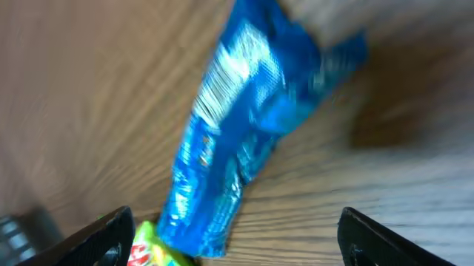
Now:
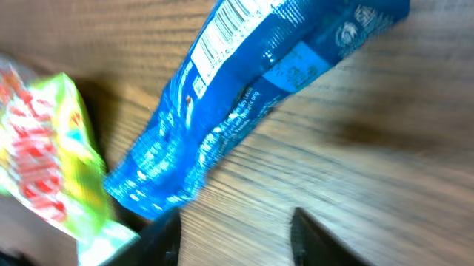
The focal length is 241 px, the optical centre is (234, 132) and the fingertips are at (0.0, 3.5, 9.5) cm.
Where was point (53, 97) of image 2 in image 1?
[144, 240]
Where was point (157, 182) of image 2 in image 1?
out of view
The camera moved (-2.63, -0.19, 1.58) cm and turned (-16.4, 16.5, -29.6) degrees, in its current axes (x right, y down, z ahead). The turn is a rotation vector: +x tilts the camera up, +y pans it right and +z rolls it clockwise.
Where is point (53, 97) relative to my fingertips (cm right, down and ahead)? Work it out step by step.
Match in image 1: (144, 240)
Lens distortion: small
With the camera's turn undone = (144, 240) rotated by (16.4, -16.5, 29.6) degrees = (32, 97)
Disparity in x = 32 - 53 = -21 px
Pixels from centre = 32 - 234 = -202 px
Depth = (focal length × move right - pixels from centre × move ahead) / disparity = (241 × (-2.63) - (-202) × 1.58) / (-21) = (-633.83 - (-319.16)) / (-21) = -314.67 / (-21) = 15.0 cm
Right of the camera = (x - centre x) × depth / focal length = (53 - 234) × 15.0 / 241 = -11.3 cm
Down from the camera = (y - centre y) × depth / focal length = (97 - 132) × 15.0 / 241 = -2.2 cm
Offset = (right, down, depth) - fingertips = (-11.3, -2.2, 15.0) - (0.0, 3.5, 9.5) = (-11.3, -5.7, 5.5) cm
Between the fingers? no
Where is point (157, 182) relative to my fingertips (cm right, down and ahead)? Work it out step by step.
Match in image 1: out of view, so can't triangulate
Estimated depth ≈ 13.8 cm
Right of the camera = (x - centre x) × depth / focal length = (157 - 234) × 13.8 / 241 = -4.4 cm
Down from the camera = (y - centre y) × depth / focal length = (182 - 132) × 13.8 / 241 = 2.9 cm
Offset = (right, down, depth) - fingertips = (-4.4, 2.9, 13.8) - (0.0, 3.5, 9.5) = (-4.4, -0.6, 4.3) cm
Between the fingers? no
